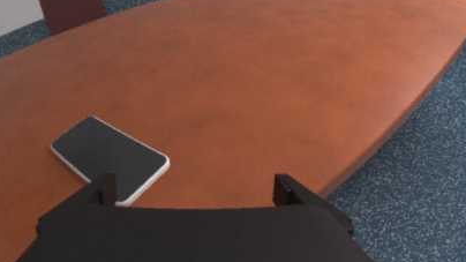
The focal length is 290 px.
(1) I need to center on the phone. Shift left or right? Tell me briefly.
Solution: left
(2) How far to the left or right of where the gripper is pointing is the point at 232,121? Tell me briefly.
Solution: 44 mm right.
(3) How far should the end effector advance along its axis to be level with the phone? Tell me briefly.
Solution: The phone is 167 mm ahead.
(4) How far ahead of your fingertips is the point at 39,161, counting only the way the gripper faces? Tell me briefly.
Solution: Approx. 181 mm.
(5) Which way should I jog the tool to line it up with the point at 39,161, left or right? Tell me briefly.
Solution: Easy: left.
